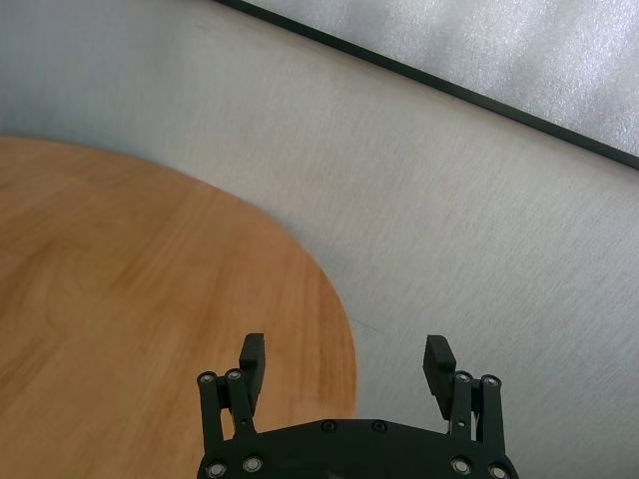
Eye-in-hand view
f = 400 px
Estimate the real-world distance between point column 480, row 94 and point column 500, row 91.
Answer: 2.1 centimetres
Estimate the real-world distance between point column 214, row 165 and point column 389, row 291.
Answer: 32.2 centimetres
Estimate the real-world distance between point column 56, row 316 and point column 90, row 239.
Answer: 11.4 centimetres
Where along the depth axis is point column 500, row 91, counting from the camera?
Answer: 42.9 centimetres
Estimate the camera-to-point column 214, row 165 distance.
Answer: 58.2 centimetres
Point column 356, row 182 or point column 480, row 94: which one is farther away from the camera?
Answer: point column 356, row 182
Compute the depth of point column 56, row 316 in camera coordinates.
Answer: 30.4 centimetres
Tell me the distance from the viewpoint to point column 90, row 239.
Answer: 39.6 centimetres
